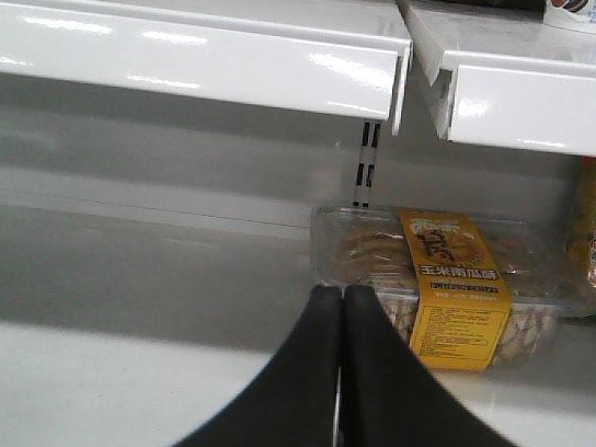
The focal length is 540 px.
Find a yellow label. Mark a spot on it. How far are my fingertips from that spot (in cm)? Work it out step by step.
Where the fingertips would meet: pixel (344, 324), depth ≈ 12.0 cm
Yellow label: pixel (466, 295), depth ≈ 42.6 cm
Ahead = object depth − fingertip depth = 42.6 − 12.0 = 30.6 cm
Right of the fingertips ≈ 9.5 cm
Down from the fingertips ≈ 5.3 cm
Distance = √(ahead² + right² + down²) = √(30.6² + 9.5² + 5.3²) = 32.5 cm
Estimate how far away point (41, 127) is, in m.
0.622
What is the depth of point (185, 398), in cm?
42.3
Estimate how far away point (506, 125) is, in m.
0.201
